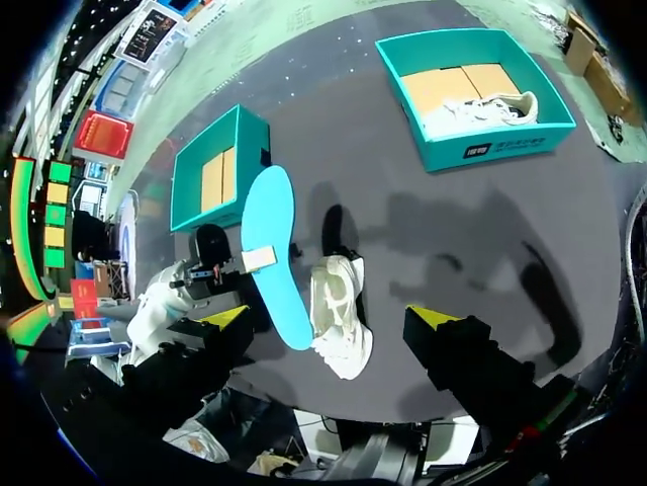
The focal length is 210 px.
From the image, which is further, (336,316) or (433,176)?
(336,316)

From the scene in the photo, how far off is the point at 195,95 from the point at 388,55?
3.56 metres

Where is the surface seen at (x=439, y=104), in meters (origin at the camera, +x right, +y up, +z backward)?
(0.266, 0.307, -0.396)

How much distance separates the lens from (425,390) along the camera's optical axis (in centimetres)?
36.3

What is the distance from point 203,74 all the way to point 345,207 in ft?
13.15

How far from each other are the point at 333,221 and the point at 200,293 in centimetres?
32.4

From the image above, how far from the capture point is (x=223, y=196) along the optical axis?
66.6cm

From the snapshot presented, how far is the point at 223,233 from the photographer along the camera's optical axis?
1.087 feet

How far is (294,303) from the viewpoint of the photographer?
0.841 feet

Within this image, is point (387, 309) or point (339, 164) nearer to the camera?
point (387, 309)

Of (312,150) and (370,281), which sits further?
(312,150)

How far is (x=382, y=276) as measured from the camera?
1.443ft

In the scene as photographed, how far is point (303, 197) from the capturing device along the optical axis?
53.6 centimetres

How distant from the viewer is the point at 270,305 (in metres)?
0.27

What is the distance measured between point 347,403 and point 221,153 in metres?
0.91

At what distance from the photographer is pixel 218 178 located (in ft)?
2.26

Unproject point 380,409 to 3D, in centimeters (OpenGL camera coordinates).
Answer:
(13.4, -45.1, -39.8)

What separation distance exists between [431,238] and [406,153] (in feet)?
0.64

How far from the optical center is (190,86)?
103.43 inches

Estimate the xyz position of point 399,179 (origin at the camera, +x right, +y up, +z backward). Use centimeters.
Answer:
(15.6, 11.6, -43.8)

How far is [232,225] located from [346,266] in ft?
1.42
